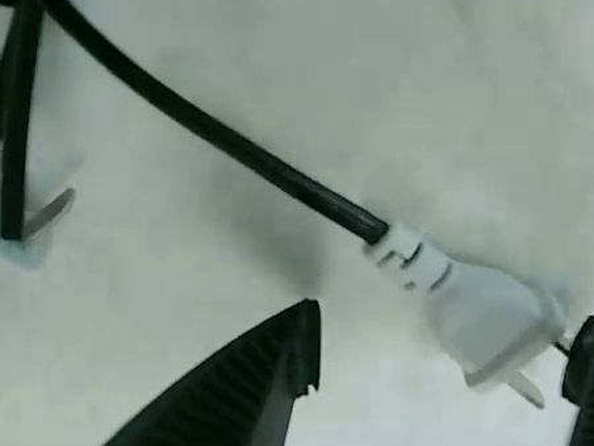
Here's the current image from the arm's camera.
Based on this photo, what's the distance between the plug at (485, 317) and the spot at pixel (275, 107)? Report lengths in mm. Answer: 59 millimetres
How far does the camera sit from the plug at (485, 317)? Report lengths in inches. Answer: 4.7 inches
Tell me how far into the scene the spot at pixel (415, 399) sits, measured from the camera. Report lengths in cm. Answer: 13.4 centimetres
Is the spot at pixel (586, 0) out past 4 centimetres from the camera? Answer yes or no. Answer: yes
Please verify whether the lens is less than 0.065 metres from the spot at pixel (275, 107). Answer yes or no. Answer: no
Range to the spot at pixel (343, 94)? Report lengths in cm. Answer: 10.7 centimetres
